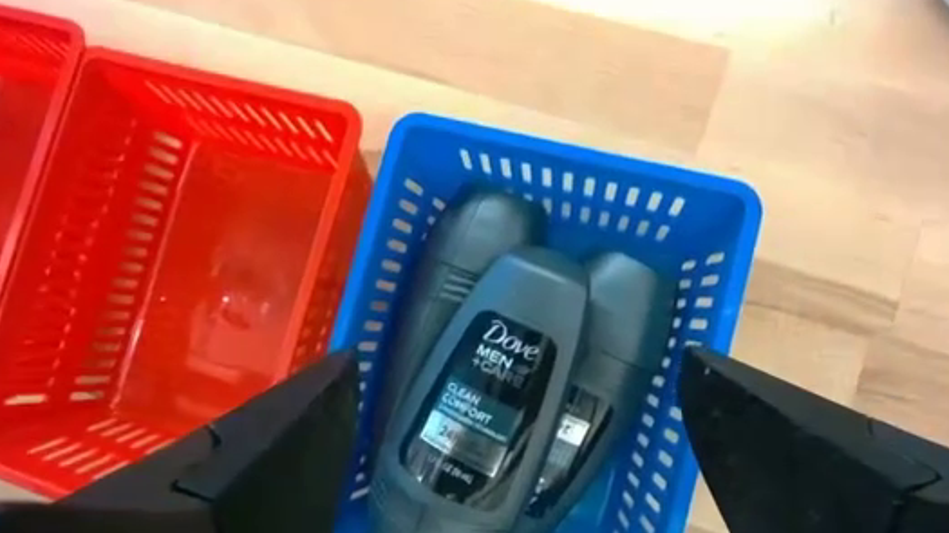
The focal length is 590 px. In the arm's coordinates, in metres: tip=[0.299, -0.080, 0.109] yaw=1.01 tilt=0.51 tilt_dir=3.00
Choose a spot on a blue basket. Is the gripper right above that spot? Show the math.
Blue basket: at (658, 432)
Going straight down, the gripper lands at: (558, 370)
Offset right in the image ≈ 0.029 m
Offset up in the image ≈ -0.020 m
Image right, in the arm's axes = (cos(yaw), sin(yaw)) = (cos(1.01), sin(1.01)) = (0.532, 0.847)
Image up, in the arm's axes = (-sin(yaw), cos(yaw)) = (-0.847, 0.532)
Move = offset right × image right + offset up × image up = 0.029 × (0.532, 0.847) + (-0.020) × (-0.847, 0.532) = (0.032, 0.014) m
New position = tip + move = (0.299, -0.080) + (0.032, 0.014) = (0.331, -0.066) m
Distance to move = √(0.032² + 0.014²) = 0.035 m
Lined up (within 0.02 m)? 0.035 ≥ 0.02, so no
